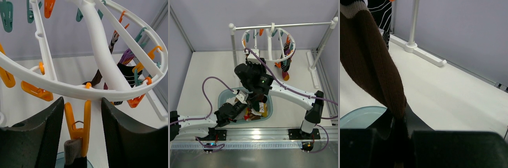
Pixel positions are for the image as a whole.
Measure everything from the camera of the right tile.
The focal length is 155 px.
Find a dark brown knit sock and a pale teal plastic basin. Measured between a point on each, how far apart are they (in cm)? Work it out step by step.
Dark brown knit sock: pixel (367, 65), depth ≈ 10.5 cm
Pale teal plastic basin: pixel (356, 115), depth ≈ 30.6 cm
Offset across the image ≈ 9.9 cm
Depth offset = 30.6 - 10.5 = 20.1 cm
Distance = √(offset across the image² + depth offset²) = √(9.9² + 20.1²) = 22.4 cm
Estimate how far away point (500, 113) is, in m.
0.47
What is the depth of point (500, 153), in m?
0.03
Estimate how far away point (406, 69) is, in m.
0.60
